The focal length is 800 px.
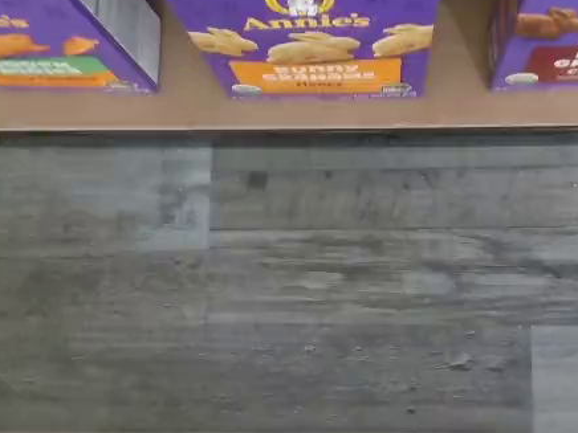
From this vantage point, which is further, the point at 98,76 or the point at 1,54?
the point at 98,76

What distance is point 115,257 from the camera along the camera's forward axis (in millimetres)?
641

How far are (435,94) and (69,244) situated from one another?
12.21 inches

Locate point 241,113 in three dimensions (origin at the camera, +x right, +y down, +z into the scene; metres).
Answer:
(-0.034, -0.074, 0.578)

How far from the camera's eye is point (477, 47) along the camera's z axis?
56.5cm

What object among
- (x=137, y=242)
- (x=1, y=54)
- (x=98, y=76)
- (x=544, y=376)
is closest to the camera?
(x=1, y=54)

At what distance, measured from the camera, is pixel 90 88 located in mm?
575

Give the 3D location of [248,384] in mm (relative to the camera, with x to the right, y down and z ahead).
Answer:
(-31, 130, 612)

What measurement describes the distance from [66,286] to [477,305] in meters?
0.323

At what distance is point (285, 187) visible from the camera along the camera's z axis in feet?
2.082

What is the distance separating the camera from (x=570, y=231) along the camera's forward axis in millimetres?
603

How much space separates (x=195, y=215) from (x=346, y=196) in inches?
4.77

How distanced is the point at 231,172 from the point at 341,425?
0.709ft

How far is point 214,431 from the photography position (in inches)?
23.99

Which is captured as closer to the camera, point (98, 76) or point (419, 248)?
point (98, 76)

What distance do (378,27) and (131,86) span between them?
20.8 cm

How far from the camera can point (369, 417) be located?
0.597m

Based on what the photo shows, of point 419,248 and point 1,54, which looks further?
point 419,248

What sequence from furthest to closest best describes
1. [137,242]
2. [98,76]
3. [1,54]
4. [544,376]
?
[137,242] → [544,376] → [98,76] → [1,54]

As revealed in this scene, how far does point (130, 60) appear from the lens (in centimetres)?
52.2

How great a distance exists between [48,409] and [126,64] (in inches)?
11.13

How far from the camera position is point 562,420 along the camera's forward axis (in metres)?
0.580

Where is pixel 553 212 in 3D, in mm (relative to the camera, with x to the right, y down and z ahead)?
(202, -3, 607)
